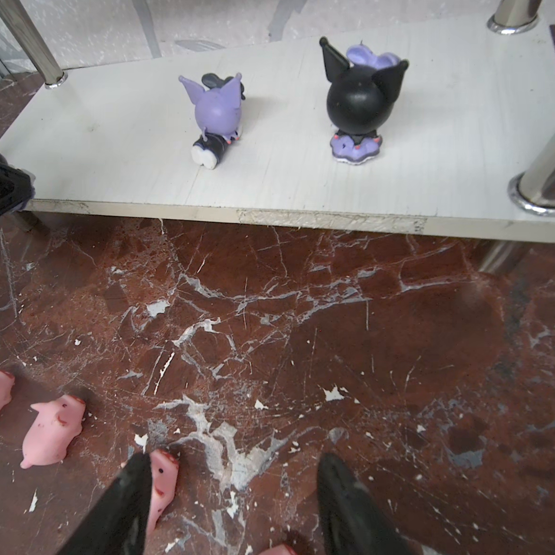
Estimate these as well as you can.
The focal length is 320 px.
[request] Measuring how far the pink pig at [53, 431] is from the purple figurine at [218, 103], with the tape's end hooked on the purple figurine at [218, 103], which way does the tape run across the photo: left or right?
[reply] Left
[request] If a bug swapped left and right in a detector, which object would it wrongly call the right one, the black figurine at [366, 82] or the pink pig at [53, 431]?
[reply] The pink pig
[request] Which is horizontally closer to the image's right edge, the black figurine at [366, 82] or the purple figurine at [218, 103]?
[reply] The black figurine
